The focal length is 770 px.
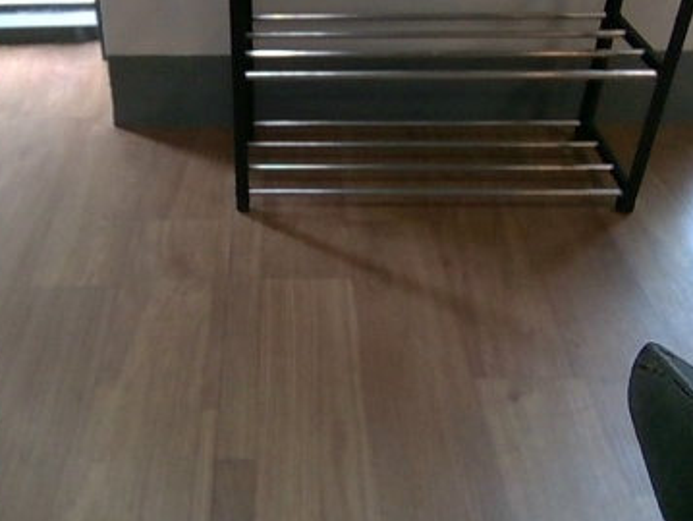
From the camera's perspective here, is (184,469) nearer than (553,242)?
Yes

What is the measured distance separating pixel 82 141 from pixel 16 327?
427 millimetres

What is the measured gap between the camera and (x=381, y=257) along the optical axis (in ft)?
3.097

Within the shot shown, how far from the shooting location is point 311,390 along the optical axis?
30.40 inches

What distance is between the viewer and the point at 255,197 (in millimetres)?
1035

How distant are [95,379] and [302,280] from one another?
262 millimetres

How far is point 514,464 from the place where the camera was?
0.725m

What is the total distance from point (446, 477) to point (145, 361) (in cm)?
31.4

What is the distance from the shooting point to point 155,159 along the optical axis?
111.5cm

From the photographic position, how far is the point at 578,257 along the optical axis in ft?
3.170

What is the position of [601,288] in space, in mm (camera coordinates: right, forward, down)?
(286, 920, 29)

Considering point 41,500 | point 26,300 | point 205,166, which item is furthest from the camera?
point 205,166

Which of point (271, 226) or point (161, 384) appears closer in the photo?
point (161, 384)

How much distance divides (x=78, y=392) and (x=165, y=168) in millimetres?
433

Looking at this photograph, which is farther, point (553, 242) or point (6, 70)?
point (6, 70)

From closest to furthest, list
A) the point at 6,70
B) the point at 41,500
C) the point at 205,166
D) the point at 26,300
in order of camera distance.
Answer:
1. the point at 41,500
2. the point at 26,300
3. the point at 205,166
4. the point at 6,70

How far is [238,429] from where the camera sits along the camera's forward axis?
729 mm

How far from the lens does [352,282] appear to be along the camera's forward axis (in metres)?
0.903

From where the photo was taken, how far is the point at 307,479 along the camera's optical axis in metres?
0.694

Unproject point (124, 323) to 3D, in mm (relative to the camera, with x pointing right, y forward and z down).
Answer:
(-242, 825, 69)

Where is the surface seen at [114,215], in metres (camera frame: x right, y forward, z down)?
(-0.305, 0.985, -0.059)

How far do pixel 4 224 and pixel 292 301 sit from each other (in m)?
0.400

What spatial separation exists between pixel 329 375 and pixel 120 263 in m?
0.299
